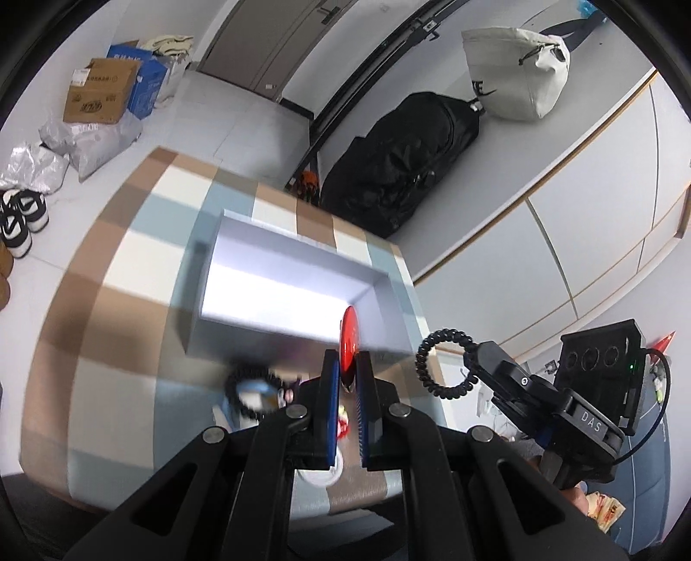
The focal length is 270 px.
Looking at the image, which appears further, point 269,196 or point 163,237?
point 269,196

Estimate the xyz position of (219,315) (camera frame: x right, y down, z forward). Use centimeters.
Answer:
(-10.3, 1.7, 20.2)

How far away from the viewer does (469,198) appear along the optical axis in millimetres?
495

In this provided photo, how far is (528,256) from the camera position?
0.563m

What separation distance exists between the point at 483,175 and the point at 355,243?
0.335m

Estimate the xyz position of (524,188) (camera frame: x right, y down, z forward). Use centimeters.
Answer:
(34.0, -20.1, 39.2)

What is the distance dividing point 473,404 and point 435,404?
108.6 cm

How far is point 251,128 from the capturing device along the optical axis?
1.333 meters

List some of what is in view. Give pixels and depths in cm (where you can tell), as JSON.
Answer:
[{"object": "checked tablecloth", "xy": [129, 267], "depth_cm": 16.6}, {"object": "black backpack", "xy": [401, 168], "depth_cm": 50.8}, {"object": "floor stand cardboard boxes", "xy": [101, 90]}, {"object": "red round badge", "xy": [347, 340], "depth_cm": 11.5}, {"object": "open grey box", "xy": [276, 302], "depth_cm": 24.7}, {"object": "blue ring", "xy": [250, 395]}]

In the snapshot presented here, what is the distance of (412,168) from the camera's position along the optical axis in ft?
1.638

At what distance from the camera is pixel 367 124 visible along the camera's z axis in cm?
100.1

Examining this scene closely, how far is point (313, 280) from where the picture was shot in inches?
10.58

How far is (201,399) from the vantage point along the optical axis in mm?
156

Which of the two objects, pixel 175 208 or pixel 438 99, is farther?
pixel 438 99

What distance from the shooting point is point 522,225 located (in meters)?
0.472

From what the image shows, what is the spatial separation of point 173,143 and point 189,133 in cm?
15.7

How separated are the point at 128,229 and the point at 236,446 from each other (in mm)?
225

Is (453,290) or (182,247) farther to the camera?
(453,290)
